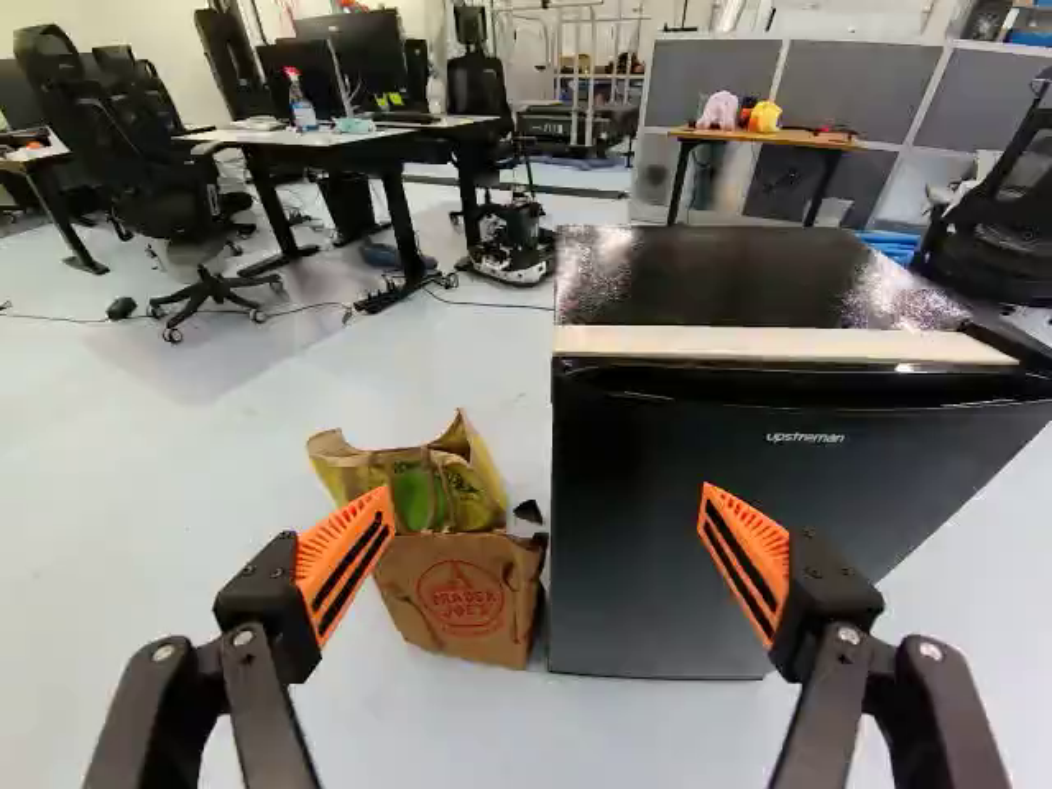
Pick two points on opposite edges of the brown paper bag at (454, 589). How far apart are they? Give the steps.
True size ≈ 31.6 cm
Endpoints: (376, 579), (536, 601)
Size in pixels = √((536 − 376)² + (601 − 579)²) = 162 px
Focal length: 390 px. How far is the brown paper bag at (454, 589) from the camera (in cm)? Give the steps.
Depth = focal length × true size / size in pixels = 390 × 31.6 / 162 = 76.1 cm
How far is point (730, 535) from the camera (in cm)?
15.1
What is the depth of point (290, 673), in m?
0.111
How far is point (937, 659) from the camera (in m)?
0.095
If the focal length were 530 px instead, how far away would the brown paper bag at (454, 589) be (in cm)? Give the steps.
Depth = focal length × true size / size in pixels = 530 × 31.6 / 162 = 103.4 cm
